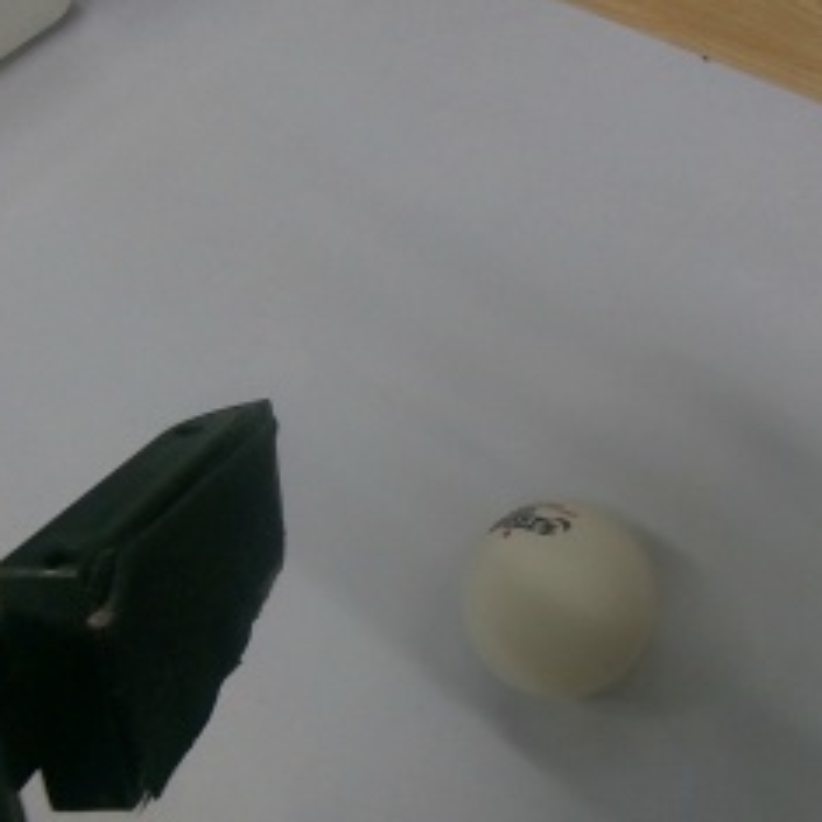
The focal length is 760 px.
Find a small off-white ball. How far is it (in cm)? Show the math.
Location: (561, 596)
Edges: (547, 695), (574, 505)
Size in the image = sqrt((574 - 547)^2 + (695 - 505)^2) = 192 px
Physical size ≈ 3.8 cm
Distance from the camera = focal length * physical size / size in the image = 760 * 3.8 / 192 = 15.0 cm
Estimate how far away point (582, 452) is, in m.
0.199
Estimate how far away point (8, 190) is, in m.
0.259
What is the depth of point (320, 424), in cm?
20.8
